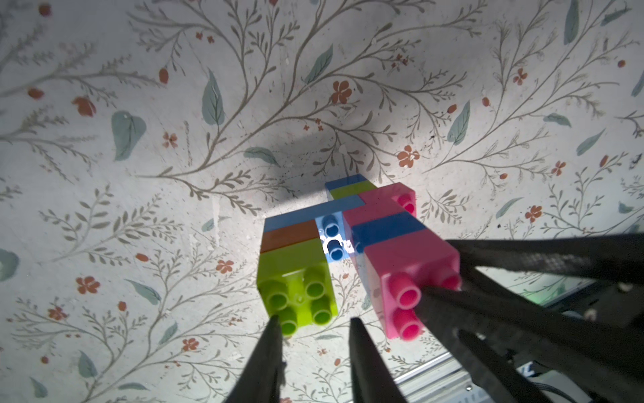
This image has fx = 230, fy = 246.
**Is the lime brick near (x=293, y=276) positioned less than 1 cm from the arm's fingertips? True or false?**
False.

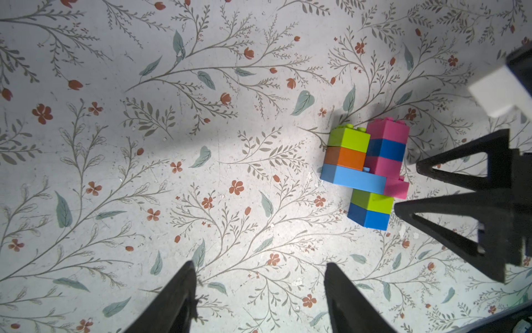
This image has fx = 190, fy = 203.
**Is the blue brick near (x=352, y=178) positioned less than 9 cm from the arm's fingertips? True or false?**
False.

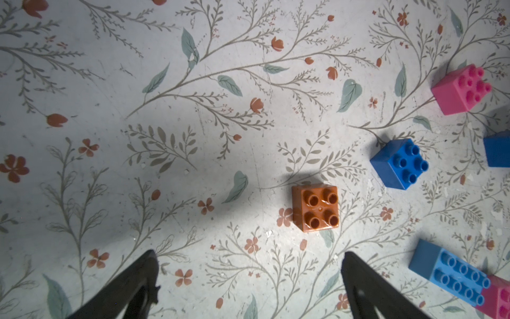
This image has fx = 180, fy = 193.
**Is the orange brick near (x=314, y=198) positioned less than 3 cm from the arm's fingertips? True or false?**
False.

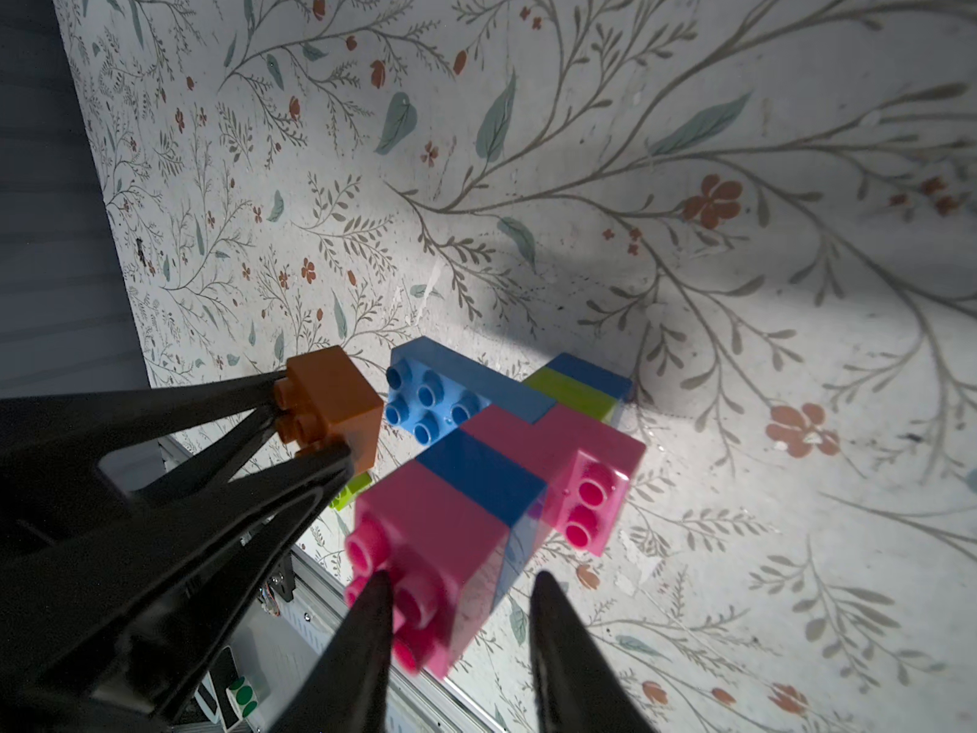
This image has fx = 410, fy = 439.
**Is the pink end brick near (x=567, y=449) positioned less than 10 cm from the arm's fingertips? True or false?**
True.

